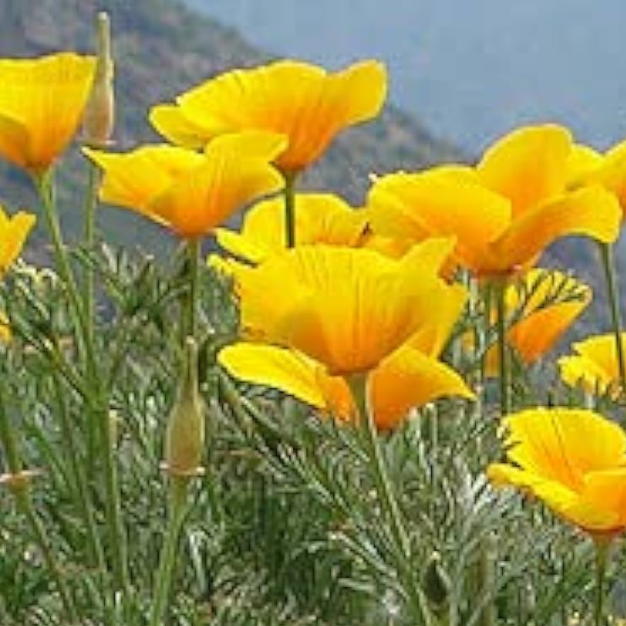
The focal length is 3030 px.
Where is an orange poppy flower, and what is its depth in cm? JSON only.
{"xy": [496, 203], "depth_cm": 71.8}
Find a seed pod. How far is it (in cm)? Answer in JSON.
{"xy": [185, 420], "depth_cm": 62.2}
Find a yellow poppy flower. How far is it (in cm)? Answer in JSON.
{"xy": [333, 391], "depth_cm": 69.4}
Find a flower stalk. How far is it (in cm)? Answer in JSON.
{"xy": [178, 493], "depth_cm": 62.9}
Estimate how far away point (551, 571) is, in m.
0.708
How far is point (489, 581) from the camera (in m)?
0.672
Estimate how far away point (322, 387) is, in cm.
69.0
